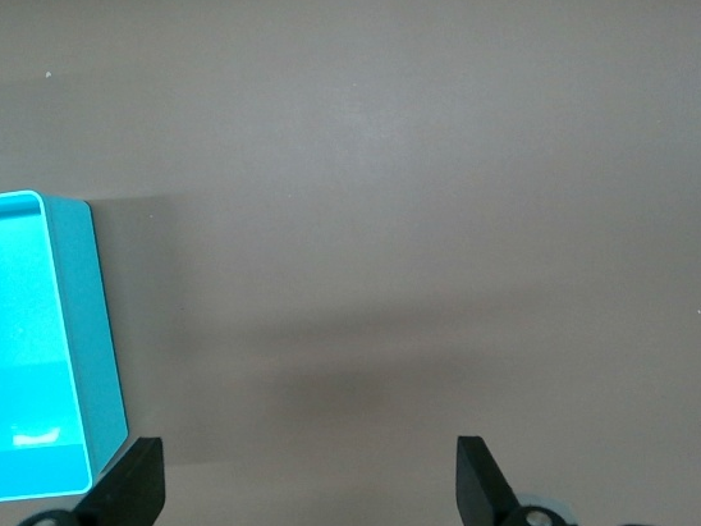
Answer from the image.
What's the camera depth reading for the teal bin at pixel column 90, row 329? Answer in cm. Format: JSON
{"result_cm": 55.1}
Would the spot at column 79, row 382 be more than 20 cm from the camera in this shot? Format: JSON
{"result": true}
Give me the depth of the spot at column 283, row 438. Answer in cm. Format: JSON
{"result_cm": 61.8}
